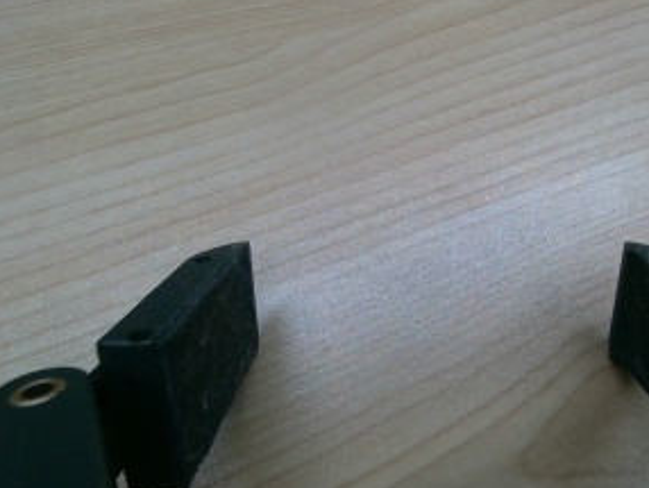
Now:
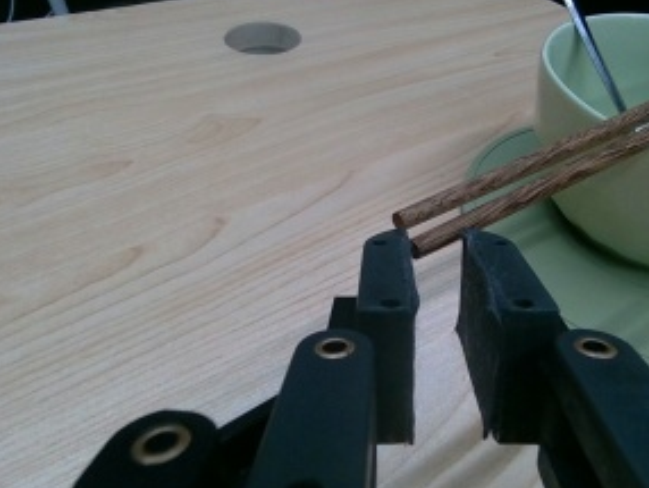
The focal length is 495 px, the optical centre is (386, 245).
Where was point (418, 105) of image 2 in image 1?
out of view
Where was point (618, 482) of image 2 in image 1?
on the gripper
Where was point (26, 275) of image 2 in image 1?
out of view
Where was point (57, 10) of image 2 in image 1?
out of view
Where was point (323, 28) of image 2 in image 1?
out of view
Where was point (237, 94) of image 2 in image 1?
out of view
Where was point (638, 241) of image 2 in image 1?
out of view
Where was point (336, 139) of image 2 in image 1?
out of view
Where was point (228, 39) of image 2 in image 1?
out of view
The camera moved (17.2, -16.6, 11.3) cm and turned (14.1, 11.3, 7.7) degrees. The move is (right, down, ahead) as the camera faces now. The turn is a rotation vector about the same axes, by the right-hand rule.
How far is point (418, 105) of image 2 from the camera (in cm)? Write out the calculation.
In image 1: out of view, so can't triangulate
Estimated depth ≈ 28.4 cm
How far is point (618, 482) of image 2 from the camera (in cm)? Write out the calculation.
In image 1: it moves with the camera, so can't triangulate
Estimated depth ≈ 5.2 cm
